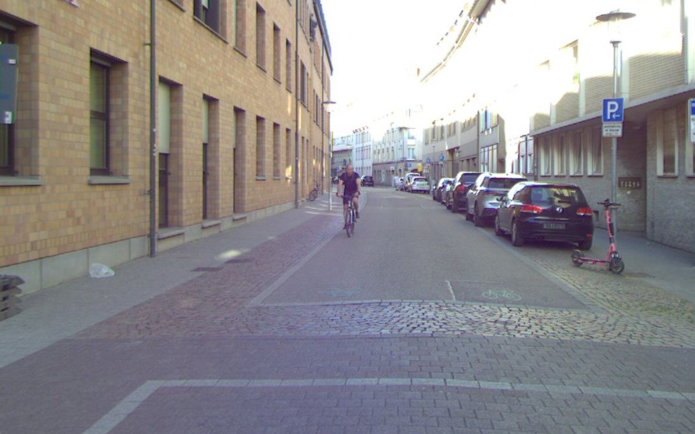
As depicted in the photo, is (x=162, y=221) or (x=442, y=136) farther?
(x=442, y=136)

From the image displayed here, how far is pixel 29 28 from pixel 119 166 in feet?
11.4

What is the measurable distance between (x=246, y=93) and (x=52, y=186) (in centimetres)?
1224

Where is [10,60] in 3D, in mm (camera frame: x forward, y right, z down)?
(7380, -3794, -1700)

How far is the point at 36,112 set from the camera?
9.21 m

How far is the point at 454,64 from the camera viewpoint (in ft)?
181

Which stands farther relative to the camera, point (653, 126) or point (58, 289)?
point (653, 126)

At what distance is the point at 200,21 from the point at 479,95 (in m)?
28.1

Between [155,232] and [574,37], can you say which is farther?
[574,37]

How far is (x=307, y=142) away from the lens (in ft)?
136

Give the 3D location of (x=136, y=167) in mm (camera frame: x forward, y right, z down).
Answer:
(12707, -4058, -923)

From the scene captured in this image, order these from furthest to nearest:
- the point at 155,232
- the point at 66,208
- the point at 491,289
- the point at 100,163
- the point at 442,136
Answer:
the point at 442,136, the point at 155,232, the point at 100,163, the point at 66,208, the point at 491,289

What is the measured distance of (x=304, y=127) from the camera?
37507mm

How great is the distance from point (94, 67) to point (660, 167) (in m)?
12.7

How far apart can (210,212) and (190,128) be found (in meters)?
3.07

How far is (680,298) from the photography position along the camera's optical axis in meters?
8.58

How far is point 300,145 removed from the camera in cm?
3594

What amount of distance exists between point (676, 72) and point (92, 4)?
37.6 feet

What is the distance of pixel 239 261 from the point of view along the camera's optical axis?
1207 centimetres

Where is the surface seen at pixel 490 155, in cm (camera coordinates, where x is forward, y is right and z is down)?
(3795, 829, -344)

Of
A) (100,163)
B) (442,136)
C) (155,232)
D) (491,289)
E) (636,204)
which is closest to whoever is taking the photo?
(491,289)

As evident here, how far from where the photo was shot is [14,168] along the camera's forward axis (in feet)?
30.1

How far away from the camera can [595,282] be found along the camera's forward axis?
9.54 meters
